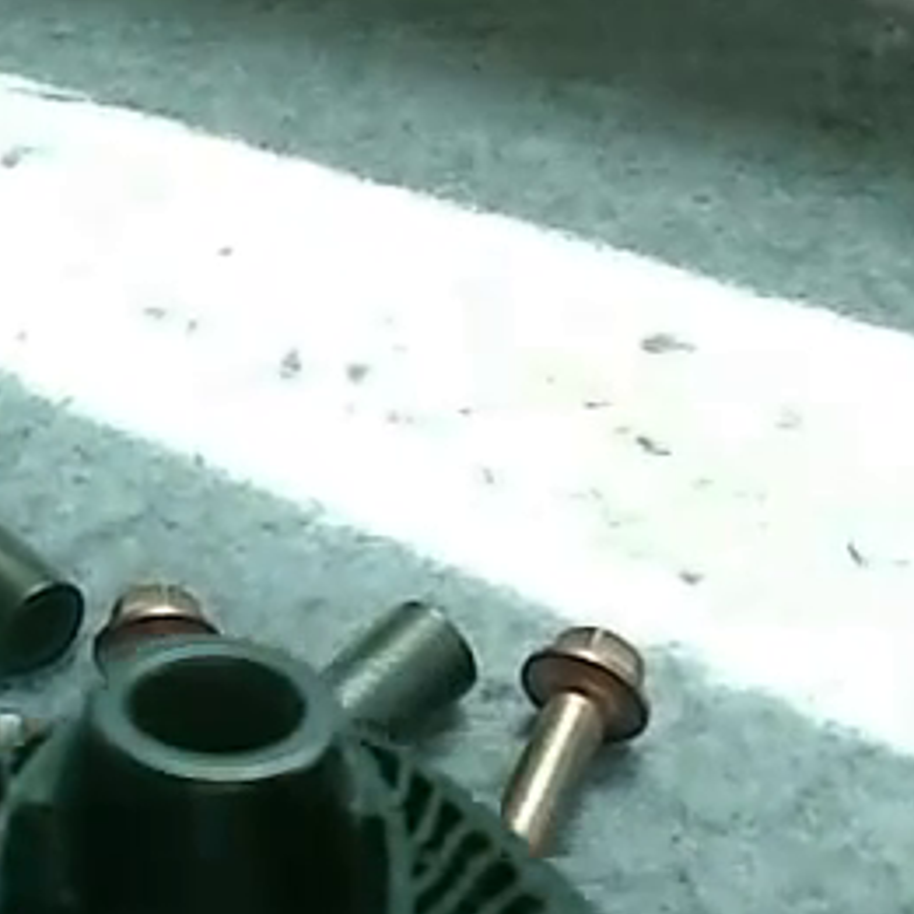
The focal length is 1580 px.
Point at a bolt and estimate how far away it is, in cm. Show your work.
Pixel: (152, 607)
Edges: (101, 632), (197, 601)
Apparent span = √((197 − 101)² + (632 − 601)²) = 101 px
True span ≈ 1.6 cm
Depth = focal length × true span / apparent span = 1580 × 1.6 / 101 = 25.0 cm
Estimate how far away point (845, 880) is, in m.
0.230
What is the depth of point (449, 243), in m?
0.350
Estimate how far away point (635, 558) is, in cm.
27.8
